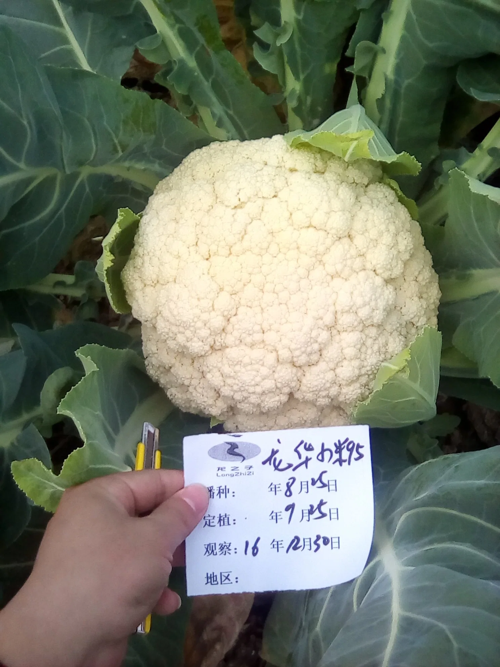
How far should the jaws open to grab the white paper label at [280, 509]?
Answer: 10 centimeters.
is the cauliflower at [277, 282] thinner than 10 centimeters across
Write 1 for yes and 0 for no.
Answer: 0
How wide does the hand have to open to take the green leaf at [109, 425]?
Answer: 11 centimeters.
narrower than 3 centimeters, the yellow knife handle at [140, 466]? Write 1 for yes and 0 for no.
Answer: 1
